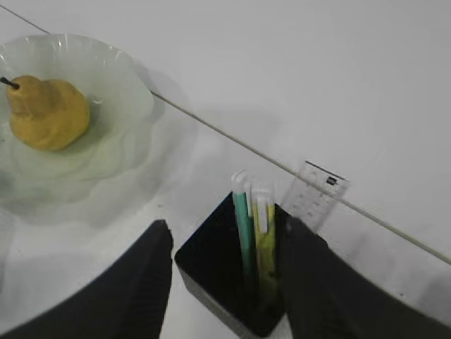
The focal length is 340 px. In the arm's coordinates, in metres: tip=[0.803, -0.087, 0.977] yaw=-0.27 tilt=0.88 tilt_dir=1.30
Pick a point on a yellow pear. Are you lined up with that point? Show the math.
Yellow pear: pixel (48, 111)
Where the gripper would land if lowered straight down: (219, 282)
Gap right in the image ≈ -0.160 m
Gap up in the image ≈ 0.154 m
Image right, in the arm's axes = (cos(yaw), sin(yaw)) = (cos(-0.27), sin(-0.27)) = (0.964, -0.267)
Image up, in the arm's axes = (-sin(yaw), cos(yaw)) = (0.267, 0.964)
Move = gap right × image right + gap up × image up = -0.160 × (0.964, -0.267) + 0.154 × (0.267, 0.964) = (-0.113, 0.191) m
New position = tip + move = (0.803, -0.087) + (-0.113, 0.191) = (0.690, 0.104) m
Distance to move = √((-0.113)² + 0.191²) = 0.222 m
Lined up (within 0.02 m)? 0.222 ≥ 0.02, so no
